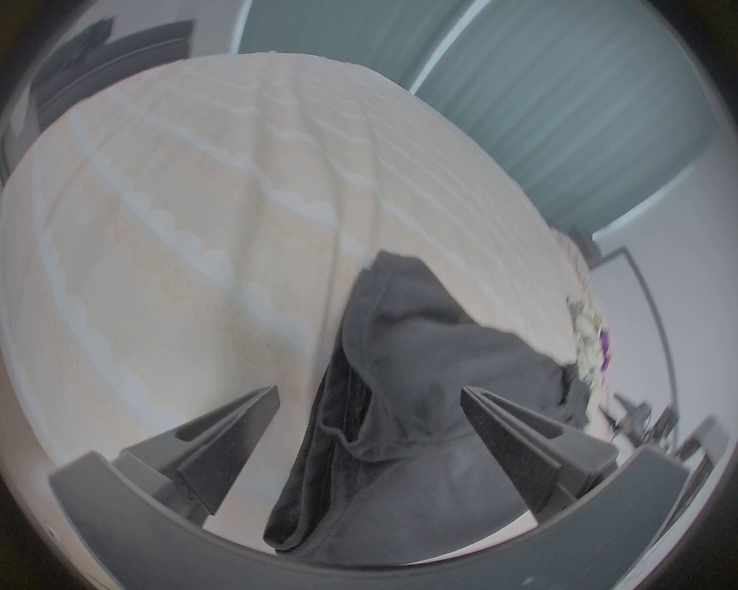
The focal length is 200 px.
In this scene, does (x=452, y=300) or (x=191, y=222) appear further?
(x=452, y=300)

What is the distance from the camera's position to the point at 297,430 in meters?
0.085

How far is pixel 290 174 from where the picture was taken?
0.146 meters

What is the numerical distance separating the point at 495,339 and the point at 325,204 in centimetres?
19.8

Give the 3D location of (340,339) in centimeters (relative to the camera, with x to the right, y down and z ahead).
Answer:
(-1.6, 2.6, 11.3)

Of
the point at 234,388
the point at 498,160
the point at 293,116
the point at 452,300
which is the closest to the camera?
the point at 234,388

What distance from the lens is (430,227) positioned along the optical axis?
0.211 m

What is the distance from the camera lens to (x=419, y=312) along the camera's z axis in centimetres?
14.0

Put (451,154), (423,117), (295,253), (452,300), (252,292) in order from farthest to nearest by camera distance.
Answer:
(423,117)
(451,154)
(452,300)
(295,253)
(252,292)

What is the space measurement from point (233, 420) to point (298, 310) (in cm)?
6.5

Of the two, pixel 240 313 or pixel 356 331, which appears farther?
pixel 356 331

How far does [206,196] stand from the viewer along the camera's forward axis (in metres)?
0.106

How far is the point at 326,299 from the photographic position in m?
0.120

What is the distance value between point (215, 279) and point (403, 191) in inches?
8.22

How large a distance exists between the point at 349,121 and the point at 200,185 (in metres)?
0.242

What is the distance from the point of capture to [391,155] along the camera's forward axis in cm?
24.5

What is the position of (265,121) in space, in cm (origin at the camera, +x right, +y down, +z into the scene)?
(-11.2, -18.9, 15.9)

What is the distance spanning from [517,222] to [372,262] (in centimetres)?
53.3

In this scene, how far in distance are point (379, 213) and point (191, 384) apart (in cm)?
18.5

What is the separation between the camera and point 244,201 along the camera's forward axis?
0.387ft

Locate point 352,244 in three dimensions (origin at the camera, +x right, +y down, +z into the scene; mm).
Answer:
(-12, -38, 146)

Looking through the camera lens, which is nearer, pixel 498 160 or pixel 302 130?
pixel 302 130

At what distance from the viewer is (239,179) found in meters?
0.121
